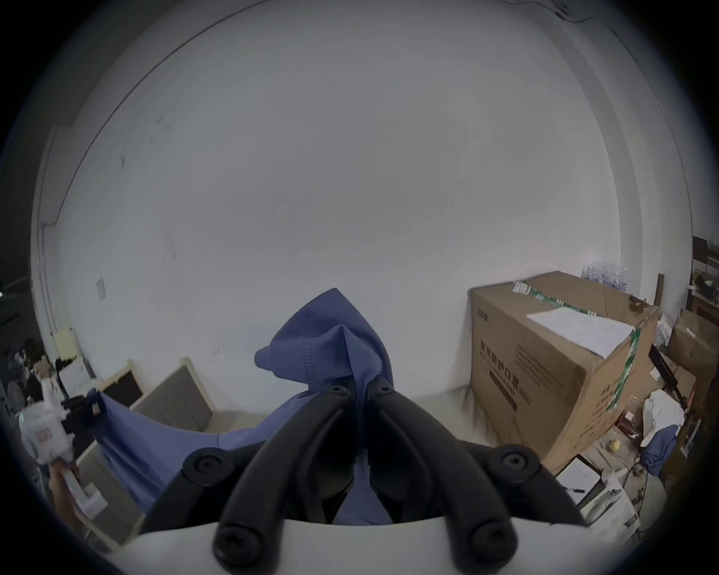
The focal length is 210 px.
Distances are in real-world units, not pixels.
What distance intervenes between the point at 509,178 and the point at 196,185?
55.79 inches

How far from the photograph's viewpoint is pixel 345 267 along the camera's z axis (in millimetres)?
806

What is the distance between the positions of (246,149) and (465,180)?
918 mm

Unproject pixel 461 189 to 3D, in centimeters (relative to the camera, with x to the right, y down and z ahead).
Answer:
(39.9, -38.3, 71.3)

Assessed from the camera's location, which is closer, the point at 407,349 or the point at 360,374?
the point at 360,374

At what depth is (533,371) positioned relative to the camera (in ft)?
1.351

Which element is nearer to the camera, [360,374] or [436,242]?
[360,374]

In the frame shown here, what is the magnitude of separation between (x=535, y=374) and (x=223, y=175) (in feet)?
4.349

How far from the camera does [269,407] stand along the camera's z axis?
0.978 meters

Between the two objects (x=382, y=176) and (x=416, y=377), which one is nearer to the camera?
(x=382, y=176)

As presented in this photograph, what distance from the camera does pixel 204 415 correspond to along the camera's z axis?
2.941ft

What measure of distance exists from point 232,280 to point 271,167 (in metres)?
0.508

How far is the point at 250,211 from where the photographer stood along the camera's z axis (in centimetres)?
77.0

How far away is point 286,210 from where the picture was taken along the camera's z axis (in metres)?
0.765

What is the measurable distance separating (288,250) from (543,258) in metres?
1.141

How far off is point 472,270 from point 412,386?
22.95 inches

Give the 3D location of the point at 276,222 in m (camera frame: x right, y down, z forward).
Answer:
(-0.326, -0.259, 0.777)

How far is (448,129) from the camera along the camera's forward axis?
2.137ft

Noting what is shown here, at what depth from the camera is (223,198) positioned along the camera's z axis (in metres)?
0.759

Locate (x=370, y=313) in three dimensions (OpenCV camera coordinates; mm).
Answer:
(47, 101, 840)

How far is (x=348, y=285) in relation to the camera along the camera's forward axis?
82.1 centimetres

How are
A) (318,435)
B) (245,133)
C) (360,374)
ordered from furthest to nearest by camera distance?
(245,133), (360,374), (318,435)

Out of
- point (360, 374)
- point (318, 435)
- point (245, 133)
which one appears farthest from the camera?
point (245, 133)
